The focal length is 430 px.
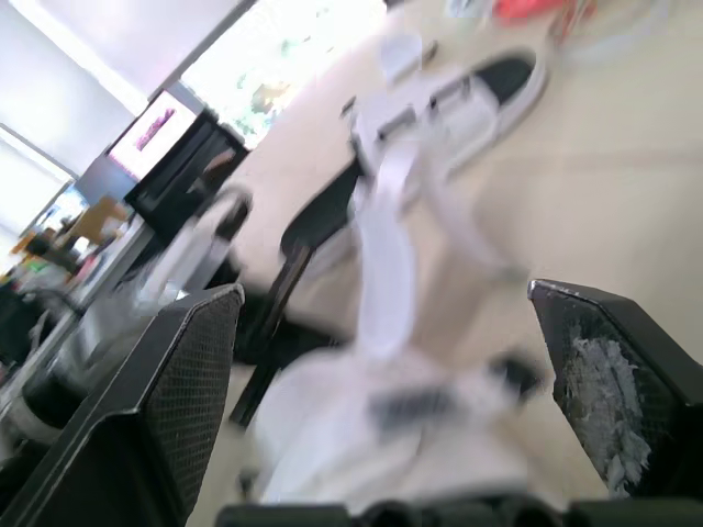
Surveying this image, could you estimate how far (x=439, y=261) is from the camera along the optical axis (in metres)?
0.28

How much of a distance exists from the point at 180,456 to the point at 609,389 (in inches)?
2.76

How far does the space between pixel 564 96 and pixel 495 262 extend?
0.492 feet

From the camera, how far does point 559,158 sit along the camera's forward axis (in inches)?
10.66

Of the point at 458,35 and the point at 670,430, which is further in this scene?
the point at 458,35

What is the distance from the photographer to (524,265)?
23.7 centimetres

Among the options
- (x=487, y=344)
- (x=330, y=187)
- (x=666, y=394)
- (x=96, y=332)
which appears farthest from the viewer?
(x=330, y=187)

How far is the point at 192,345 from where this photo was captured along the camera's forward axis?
7.4cm

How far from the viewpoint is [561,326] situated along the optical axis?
0.285ft

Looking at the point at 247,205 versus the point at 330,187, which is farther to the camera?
the point at 330,187

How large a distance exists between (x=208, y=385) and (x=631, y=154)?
0.26 meters

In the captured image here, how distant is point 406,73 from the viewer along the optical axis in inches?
15.88

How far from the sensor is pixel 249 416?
26.2 centimetres

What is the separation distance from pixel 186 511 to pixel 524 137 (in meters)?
0.31

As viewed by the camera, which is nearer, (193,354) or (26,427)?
(193,354)

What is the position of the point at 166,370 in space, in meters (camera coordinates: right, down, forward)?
(-0.028, 0.015, 0.064)

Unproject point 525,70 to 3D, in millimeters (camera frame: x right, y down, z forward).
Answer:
(133, -151, 325)

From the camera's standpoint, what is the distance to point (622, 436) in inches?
2.67

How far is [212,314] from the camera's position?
0.279 ft

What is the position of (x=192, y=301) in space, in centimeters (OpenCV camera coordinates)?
(-3.1, 0.7, 8.4)

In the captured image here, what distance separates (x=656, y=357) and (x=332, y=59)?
0.86 meters

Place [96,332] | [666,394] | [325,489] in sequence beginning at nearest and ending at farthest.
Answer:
[666,394]
[325,489]
[96,332]
